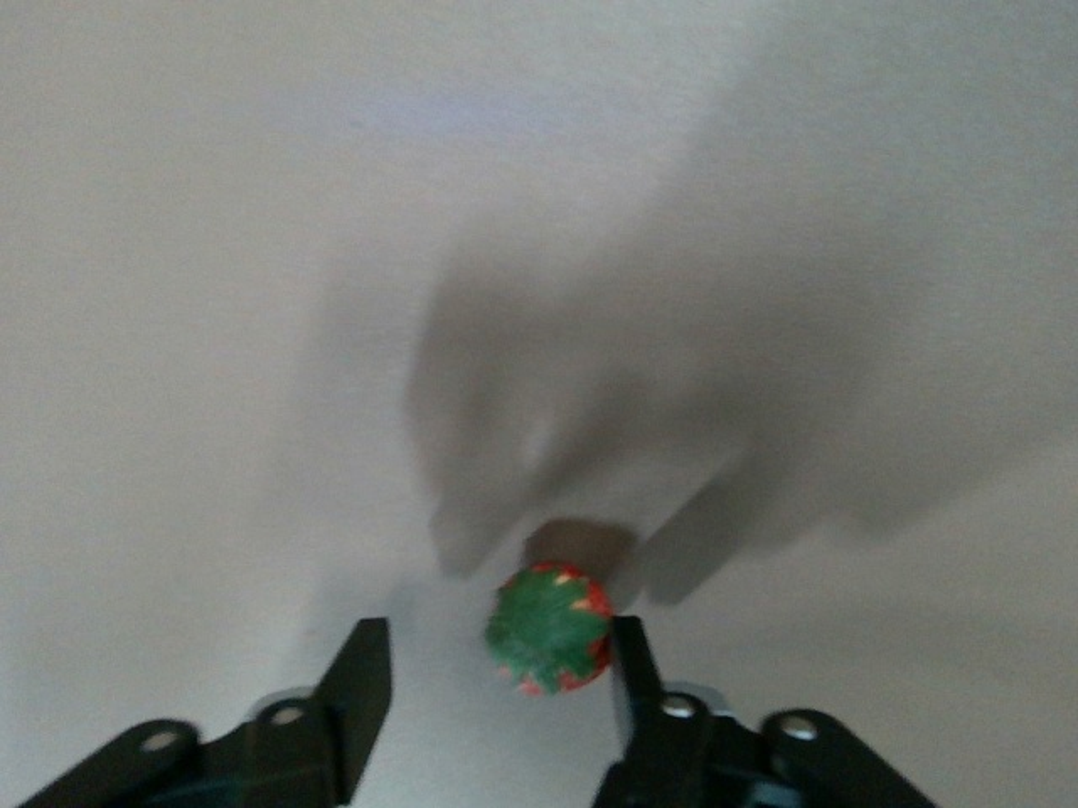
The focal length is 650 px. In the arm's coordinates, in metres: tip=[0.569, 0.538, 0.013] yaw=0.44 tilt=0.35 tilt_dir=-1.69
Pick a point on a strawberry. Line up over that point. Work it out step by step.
Strawberry: pixel (548, 630)
Going straight down, the gripper lands at: (500, 643)
Offset right in the picture ≈ 0.014 m
Offset up in the picture ≈ 0.016 m
Picture right, in the arm's axes = (cos(yaw), sin(yaw)) = (cos(0.44), sin(0.44)) = (0.905, 0.426)
Picture up, in the arm's axes = (-sin(yaw), cos(yaw)) = (-0.426, 0.905)
Move = offset right * picture right + offset up * picture up = 0.014 * (0.905, 0.426) + 0.016 * (-0.426, 0.905) = (0.006, 0.020) m
Target = tip + move = (0.569, 0.538) + (0.006, 0.020) = (0.575, 0.558) m
Length of the move = sqrt(0.006^2 + 0.020^2) = 0.021 m
Lined up to begin with (within 0.02 m)? 0.021 >= 0.02, so no
